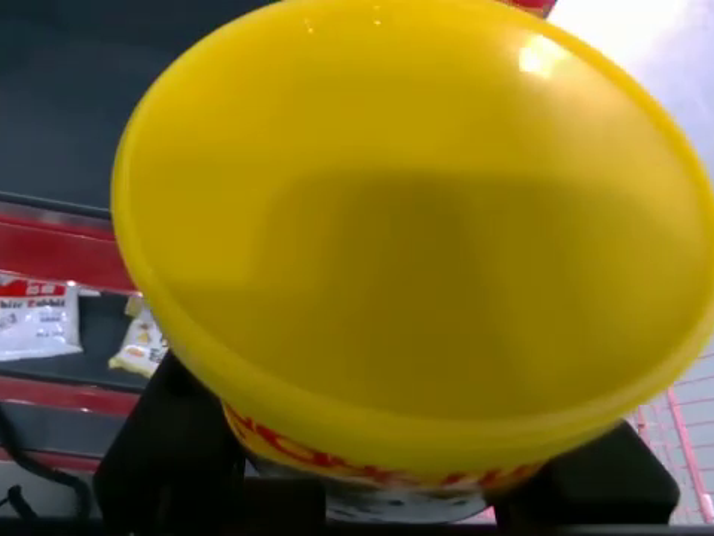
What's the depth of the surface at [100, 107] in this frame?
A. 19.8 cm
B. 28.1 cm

B

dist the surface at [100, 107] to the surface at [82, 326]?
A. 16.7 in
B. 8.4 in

A

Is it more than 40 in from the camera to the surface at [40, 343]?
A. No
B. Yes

A

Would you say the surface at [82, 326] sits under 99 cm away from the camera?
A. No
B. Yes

B

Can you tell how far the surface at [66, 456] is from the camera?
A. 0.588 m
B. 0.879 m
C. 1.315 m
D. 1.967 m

B

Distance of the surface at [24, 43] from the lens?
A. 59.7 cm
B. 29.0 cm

B

